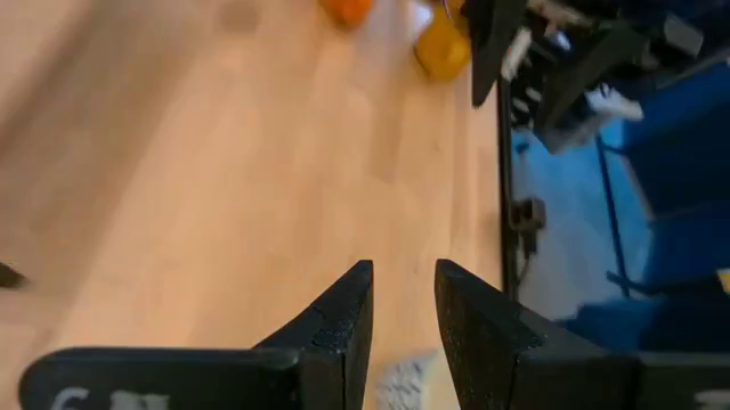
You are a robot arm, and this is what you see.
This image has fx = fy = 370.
Which is at less depth: the spot at <373, 178> or the spot at <681, 164>? The spot at <373, 178>.
How far apart are the spot at <681, 164> and the spot at <483, 239> in real space, point to point? 2.72 m.
Estimate how far from the lens the spot at <305, 279> is. 0.39 m.
Give me the depth of the spot at <577, 74>. 0.24 m.
Measure the straight-line distance from the spot at <305, 279> to the spot at <5, 222>. 0.26 m.
I'm trying to tell which is farther from the camera, the spot at <269, 304> or the spot at <483, 239>. The spot at <483, 239>.
How far from the camera would you say the spot at <5, 222> is? 0.30 m.
The spot at <373, 178> and the spot at <269, 304>: distance? 0.21 m.
